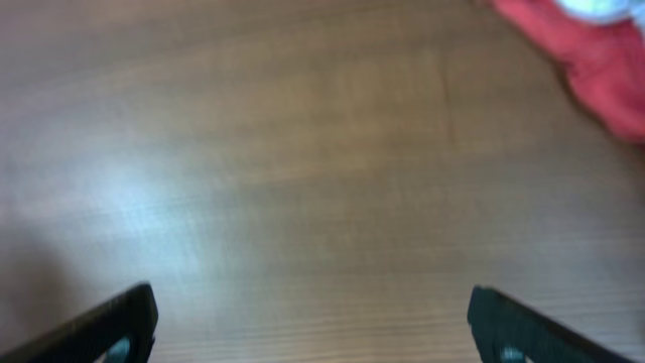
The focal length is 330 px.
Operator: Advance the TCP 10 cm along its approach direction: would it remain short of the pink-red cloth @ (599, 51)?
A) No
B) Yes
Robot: B
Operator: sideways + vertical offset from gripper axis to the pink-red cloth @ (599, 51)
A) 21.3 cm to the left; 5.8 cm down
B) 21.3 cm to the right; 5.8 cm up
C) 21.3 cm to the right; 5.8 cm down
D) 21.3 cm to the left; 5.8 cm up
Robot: B
